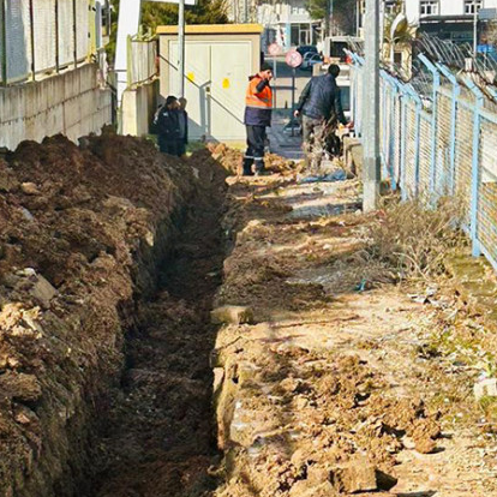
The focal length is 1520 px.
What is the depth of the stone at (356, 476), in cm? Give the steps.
Edge pixels: (335, 475), (377, 475)
Real span ~ 19.4 cm
Span in pixels = 377 - 335 = 42 px
Depth = focal length * real span / span in pixels = 1520 * 19.4 / 42 = 702.1 cm
